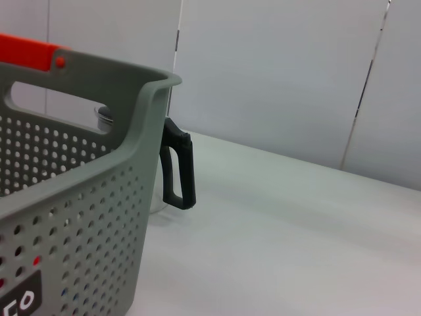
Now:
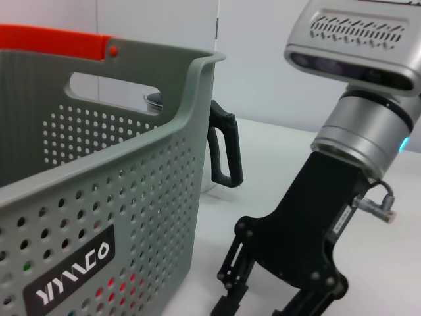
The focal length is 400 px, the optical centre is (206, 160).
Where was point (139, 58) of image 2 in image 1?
[89, 72]
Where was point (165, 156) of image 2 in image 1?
[108, 187]
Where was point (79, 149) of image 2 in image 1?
[17, 164]
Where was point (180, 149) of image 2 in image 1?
[126, 178]
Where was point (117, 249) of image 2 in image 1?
[44, 296]
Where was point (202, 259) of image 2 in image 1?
[146, 289]
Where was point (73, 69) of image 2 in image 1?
[15, 78]
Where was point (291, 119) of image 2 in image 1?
[247, 137]
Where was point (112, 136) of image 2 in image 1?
[54, 153]
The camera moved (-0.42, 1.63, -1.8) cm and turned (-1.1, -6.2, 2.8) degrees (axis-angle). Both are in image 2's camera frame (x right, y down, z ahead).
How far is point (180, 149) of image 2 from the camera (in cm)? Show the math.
Match in image 1: (126, 178)
Lens distortion: small
With the camera's turn undone = (126, 178) rotated by (1.1, 6.2, -2.8) degrees = (171, 173)
Shift in y = 173 - 149 = 24 px
Pixels from centre = 173 - 160 = 13 px
Depth = (focal length * move down - pixels from centre * move ahead) / shift = (400 * 1.63 - 13 * (-1.8)) / 24 = (652 - (-23.4)) / 24 = 675.4 / 24 = 28.1 cm
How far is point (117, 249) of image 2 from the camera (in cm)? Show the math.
Match in image 1: (44, 296)
Lens distortion: small
With the camera's turn undone = (44, 296) rotated by (1.1, 6.2, -2.8) degrees = (100, 289)
Shift in y = 289 - 249 = 40 px
Pixels from centre = 289 - 160 = 129 px
Depth = (focal length * move down - pixels from centre * move ahead) / shift = (400 * 1.63 - 129 * (-1.8)) / 40 = (652 - (-232.2)) / 40 = 884.2 / 40 = 22.1 cm
